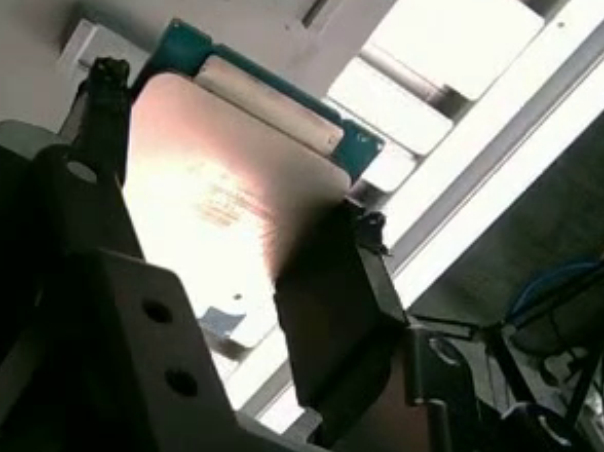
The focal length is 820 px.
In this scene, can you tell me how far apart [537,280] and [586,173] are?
19.2cm

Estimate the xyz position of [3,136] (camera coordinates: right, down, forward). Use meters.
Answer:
(-0.043, -0.013, 0.114)

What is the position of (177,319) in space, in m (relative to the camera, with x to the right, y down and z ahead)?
(-0.013, 0.010, 0.086)

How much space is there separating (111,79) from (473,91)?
158 millimetres

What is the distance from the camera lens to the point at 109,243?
95mm

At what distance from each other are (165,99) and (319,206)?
0.035 meters

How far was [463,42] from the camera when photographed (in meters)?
0.259

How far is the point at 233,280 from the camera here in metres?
0.157

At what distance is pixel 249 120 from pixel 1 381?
66mm

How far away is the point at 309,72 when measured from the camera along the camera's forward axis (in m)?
0.249

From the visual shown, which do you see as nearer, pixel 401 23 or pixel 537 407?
pixel 537 407

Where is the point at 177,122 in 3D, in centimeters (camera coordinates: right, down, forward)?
(-2.1, -1.8, 13.8)

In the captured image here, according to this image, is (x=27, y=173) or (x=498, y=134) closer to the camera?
(x=27, y=173)

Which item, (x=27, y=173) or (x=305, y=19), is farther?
(x=305, y=19)

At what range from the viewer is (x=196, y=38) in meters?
0.134

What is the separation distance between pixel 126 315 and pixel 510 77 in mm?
210

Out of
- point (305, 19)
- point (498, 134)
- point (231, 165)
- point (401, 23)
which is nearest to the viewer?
point (231, 165)

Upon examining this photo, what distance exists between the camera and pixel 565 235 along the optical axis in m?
1.375

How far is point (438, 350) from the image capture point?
0.123 m

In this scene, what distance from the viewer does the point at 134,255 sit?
9.7cm

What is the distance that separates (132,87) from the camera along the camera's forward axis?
0.136 meters

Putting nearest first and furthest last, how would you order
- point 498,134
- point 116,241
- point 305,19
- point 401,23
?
point 116,241
point 305,19
point 401,23
point 498,134
